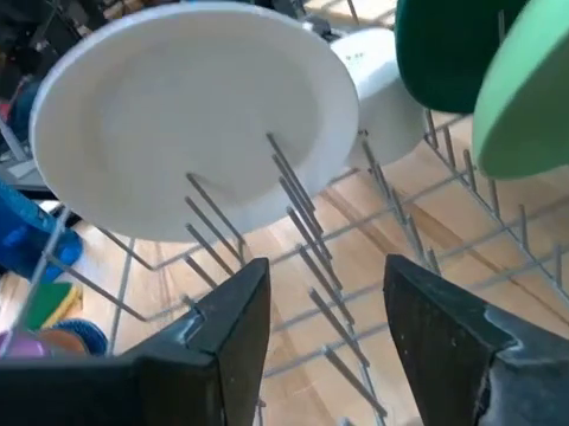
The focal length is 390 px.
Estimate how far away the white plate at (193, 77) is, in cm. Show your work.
Physical size: about 21.9 cm
Edge pixels: (32, 127), (357, 116)
Apparent size = sqrt((357 - 32)^2 + (127 - 116)^2) = 325 px
Distance from the camera = focal length * physical size / apparent size = 390 * 21.9 / 325 = 26.3 cm
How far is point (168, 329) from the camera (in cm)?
6.8
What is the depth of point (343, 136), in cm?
32.1
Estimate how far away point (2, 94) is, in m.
0.36
